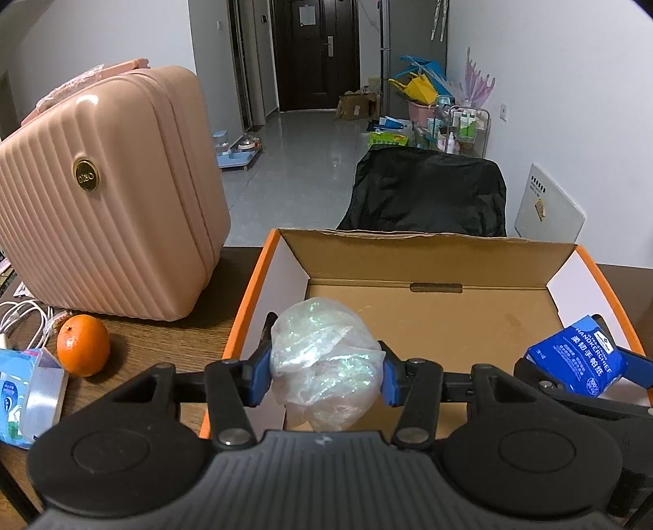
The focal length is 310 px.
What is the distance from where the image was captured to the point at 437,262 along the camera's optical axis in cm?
28.6

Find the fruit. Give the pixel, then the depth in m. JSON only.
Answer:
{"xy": [83, 345], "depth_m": 0.213}

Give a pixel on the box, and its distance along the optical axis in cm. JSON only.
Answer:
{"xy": [425, 261], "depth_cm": 28.6}

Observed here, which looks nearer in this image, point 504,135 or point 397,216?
point 397,216

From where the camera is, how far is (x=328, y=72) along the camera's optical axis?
11.793 ft

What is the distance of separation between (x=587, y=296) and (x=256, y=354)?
1.014 feet

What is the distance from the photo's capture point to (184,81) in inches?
8.20

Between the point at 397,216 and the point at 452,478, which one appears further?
the point at 397,216

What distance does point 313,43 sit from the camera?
10.811 feet

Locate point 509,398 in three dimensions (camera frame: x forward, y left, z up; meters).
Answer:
(0.079, -0.059, -0.040)

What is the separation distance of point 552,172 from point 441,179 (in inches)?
19.75

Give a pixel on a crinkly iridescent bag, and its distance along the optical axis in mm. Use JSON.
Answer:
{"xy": [327, 363], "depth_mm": 119}

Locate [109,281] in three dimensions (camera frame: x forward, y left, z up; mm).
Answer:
(234, 201, -8)

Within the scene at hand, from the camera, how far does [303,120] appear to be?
11.630 ft

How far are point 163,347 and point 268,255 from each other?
0.143 meters

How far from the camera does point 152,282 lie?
0.751ft

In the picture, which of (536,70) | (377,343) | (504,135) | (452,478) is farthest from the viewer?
(504,135)

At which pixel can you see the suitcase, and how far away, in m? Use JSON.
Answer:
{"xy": [106, 192], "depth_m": 0.170}

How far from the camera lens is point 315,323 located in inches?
5.31

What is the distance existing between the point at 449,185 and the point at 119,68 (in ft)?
3.037

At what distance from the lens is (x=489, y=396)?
0.073 meters
